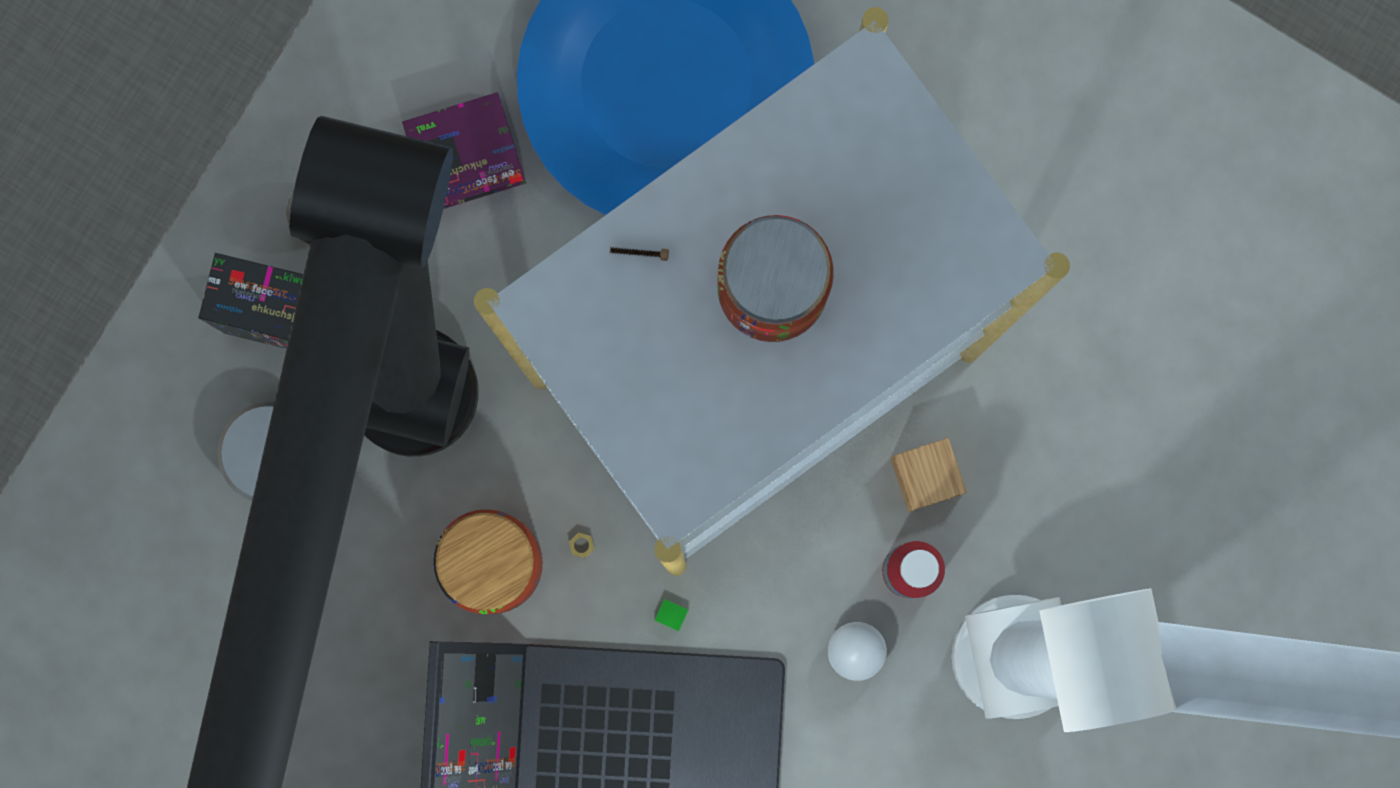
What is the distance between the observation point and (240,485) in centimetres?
280.0

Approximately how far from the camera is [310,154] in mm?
2201

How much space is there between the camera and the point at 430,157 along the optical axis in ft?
7.256

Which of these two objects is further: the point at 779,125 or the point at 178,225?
the point at 178,225

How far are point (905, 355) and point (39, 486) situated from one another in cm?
99.0

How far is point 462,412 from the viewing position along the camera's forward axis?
2.804 metres

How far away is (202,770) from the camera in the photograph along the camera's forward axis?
2306 mm

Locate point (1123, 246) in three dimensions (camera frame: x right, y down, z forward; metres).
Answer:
(0.358, -0.125, 2.848)

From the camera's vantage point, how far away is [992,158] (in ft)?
9.359

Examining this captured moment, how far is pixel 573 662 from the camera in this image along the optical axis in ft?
9.230

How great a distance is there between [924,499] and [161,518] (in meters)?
0.641

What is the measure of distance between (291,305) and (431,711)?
1.138 ft

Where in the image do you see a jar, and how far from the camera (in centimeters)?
(487, 562), 272.5 centimeters

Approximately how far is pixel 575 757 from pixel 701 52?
1.982 feet

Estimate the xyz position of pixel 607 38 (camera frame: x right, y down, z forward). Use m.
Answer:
(-0.078, -0.302, 2.856)

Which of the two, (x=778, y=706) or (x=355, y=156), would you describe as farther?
(x=778, y=706)

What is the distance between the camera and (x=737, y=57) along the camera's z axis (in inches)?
112.38
